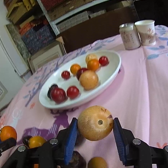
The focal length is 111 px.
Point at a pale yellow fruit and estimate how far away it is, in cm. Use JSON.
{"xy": [95, 125], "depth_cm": 11.1}
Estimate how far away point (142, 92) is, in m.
0.20
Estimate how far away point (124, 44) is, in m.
0.37
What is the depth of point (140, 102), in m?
0.18
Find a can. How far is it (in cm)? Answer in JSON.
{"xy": [129, 36], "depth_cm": 32.9}
